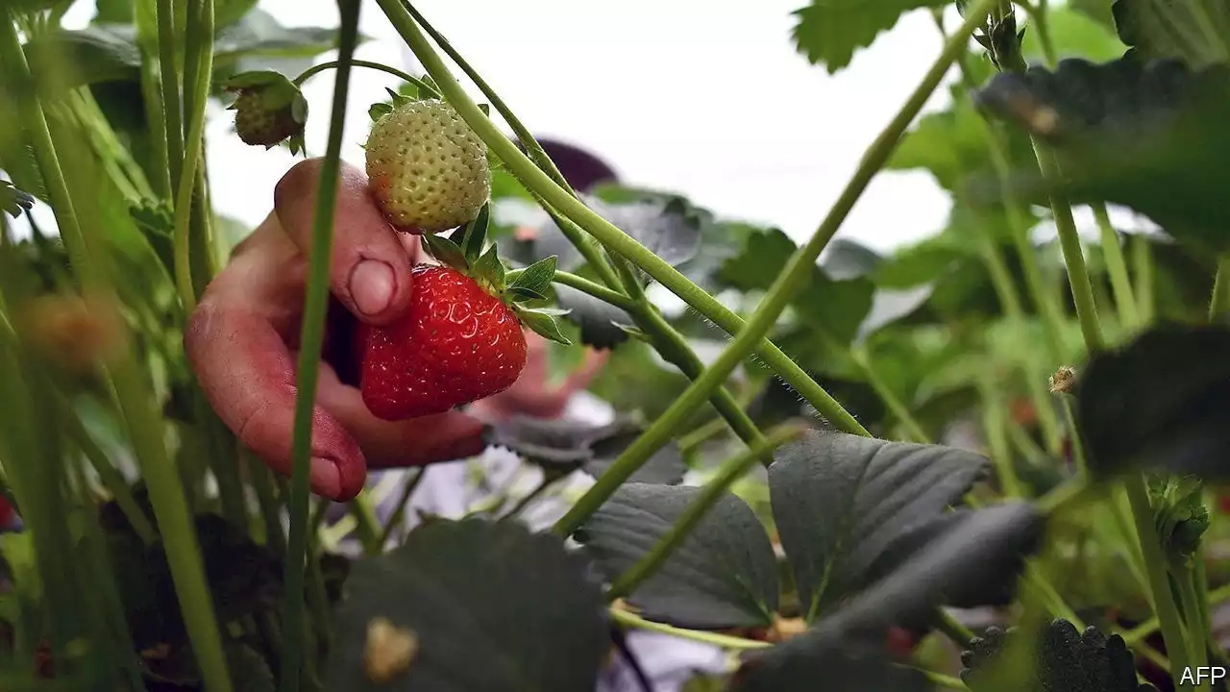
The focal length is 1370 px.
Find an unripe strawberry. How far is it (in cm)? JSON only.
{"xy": [427, 166], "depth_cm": 30.0}
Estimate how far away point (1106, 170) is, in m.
0.213
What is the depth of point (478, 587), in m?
0.251
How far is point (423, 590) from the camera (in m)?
0.252
